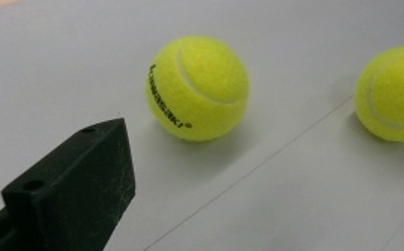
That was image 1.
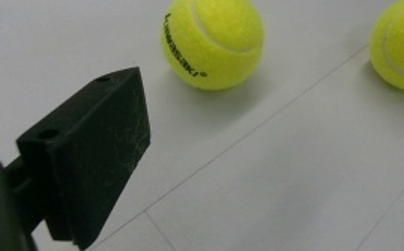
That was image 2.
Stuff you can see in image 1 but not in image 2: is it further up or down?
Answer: up
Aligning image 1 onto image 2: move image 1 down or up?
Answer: up
